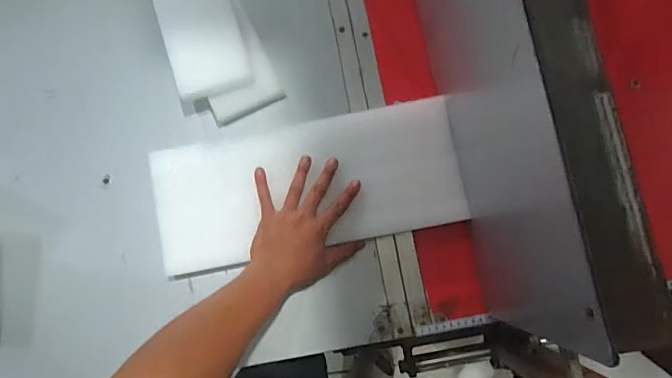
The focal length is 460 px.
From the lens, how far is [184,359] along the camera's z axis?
0.394 m

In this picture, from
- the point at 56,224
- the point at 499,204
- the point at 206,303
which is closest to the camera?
the point at 206,303

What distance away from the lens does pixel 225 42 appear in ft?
2.088

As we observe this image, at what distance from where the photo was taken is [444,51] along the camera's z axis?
0.648m

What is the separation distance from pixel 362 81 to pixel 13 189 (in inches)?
21.15

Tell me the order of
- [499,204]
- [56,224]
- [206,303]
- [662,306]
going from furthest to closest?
[56,224] > [499,204] > [206,303] > [662,306]

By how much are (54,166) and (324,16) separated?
0.460 metres

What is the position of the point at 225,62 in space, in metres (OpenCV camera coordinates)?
(-0.152, -0.174, 0.641)

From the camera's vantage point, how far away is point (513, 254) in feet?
1.998

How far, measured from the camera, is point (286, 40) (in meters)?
0.689

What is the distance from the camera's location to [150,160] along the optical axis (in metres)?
0.642

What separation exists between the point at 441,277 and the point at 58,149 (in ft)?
1.938

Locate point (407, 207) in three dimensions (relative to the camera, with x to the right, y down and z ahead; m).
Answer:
(0.099, 0.025, 0.637)

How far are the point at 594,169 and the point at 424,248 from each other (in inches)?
12.63

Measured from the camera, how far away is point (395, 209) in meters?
0.640

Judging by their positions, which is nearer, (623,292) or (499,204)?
(623,292)

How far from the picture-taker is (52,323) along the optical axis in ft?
2.160

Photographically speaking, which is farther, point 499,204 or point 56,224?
point 56,224

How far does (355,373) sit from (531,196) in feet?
3.203

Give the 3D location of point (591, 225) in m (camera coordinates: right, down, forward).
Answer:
(0.188, 0.027, 0.340)

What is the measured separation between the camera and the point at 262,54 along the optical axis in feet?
2.168

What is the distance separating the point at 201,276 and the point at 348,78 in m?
0.352

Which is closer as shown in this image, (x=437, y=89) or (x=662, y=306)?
(x=662, y=306)
